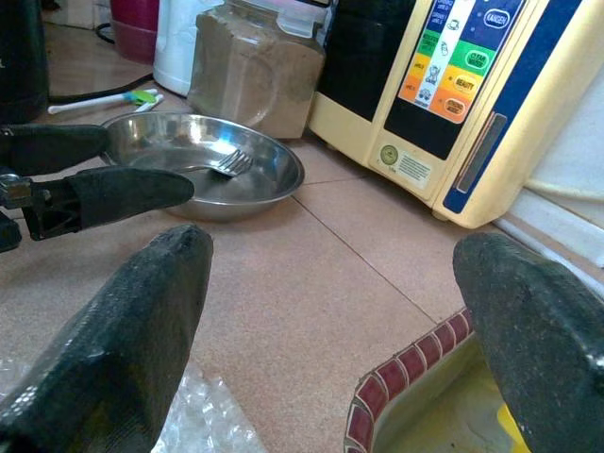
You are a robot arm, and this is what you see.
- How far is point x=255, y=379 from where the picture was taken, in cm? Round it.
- Estimated at 18 cm.
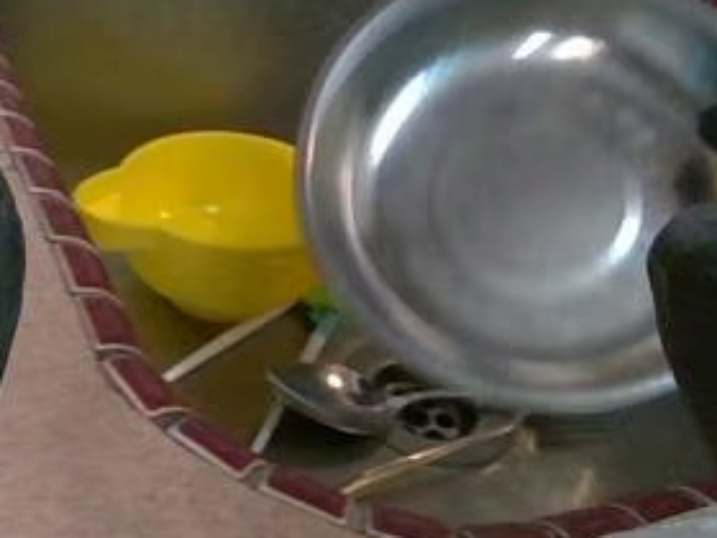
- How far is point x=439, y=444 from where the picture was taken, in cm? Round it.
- Estimated at 46 cm.
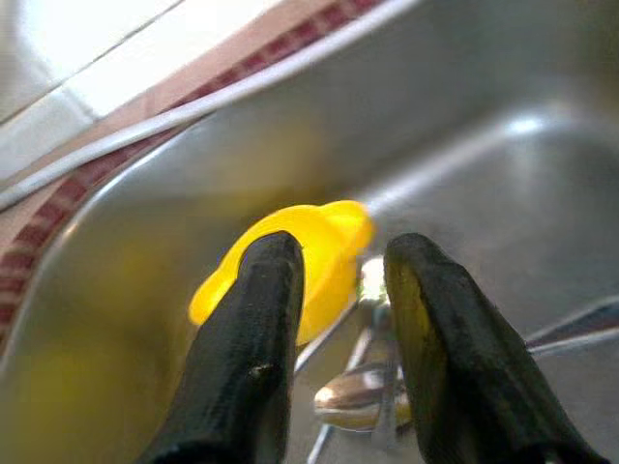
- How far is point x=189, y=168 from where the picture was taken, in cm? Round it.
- Estimated at 26 cm.
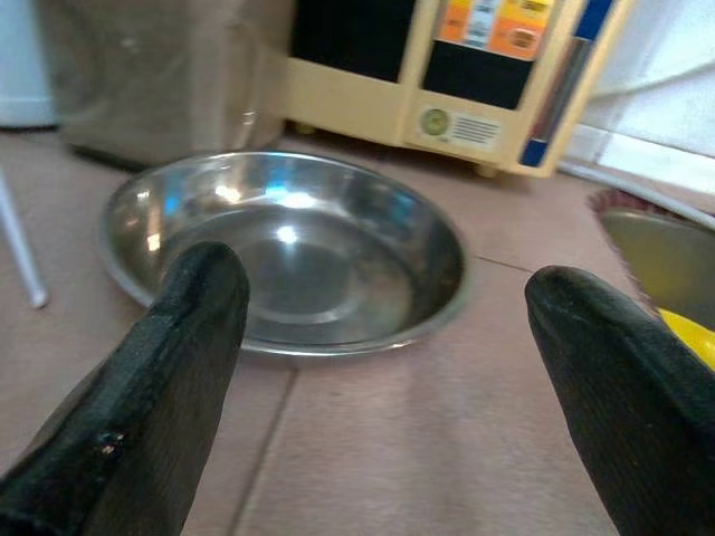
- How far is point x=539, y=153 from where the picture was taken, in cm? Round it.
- Estimated at 33 cm.
